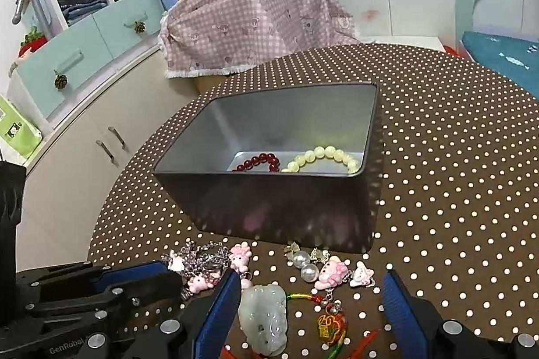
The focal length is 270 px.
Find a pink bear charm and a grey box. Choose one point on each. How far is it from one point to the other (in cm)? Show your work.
Pink bear charm: at (333, 271), depth ≈ 15.8 cm
Grey box: at (319, 206), depth ≈ 14.1 cm
Offset in the image plane ≈ 4.0 cm
Depth offset = 15.8 − 14.1 = 1.7 cm
Straight-line distance = √(offset in the image plane² + depth offset²) = √(4.0² + 1.7²) = 4.3 cm
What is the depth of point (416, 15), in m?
1.145
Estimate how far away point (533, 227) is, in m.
0.144
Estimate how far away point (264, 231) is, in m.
0.179
